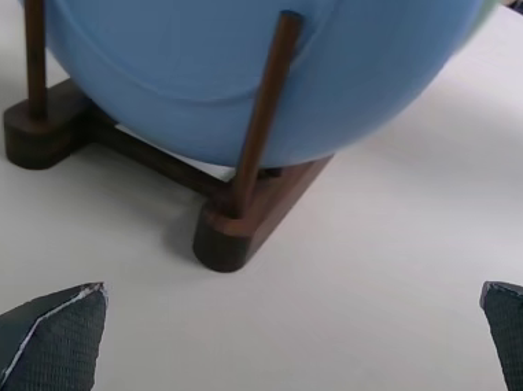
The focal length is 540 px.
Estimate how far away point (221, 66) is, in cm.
16.5
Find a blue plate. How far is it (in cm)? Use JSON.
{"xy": [165, 8], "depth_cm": 16.2}
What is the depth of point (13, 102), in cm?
23.3
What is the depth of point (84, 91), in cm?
20.4
